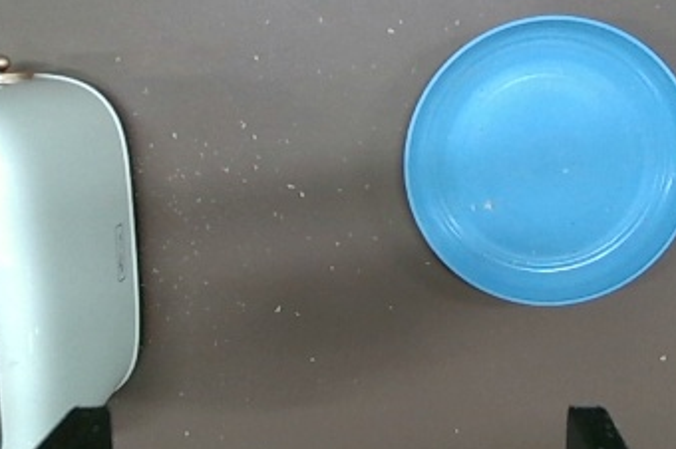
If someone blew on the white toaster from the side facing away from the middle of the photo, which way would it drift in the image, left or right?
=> Right
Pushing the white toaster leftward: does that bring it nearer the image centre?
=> No
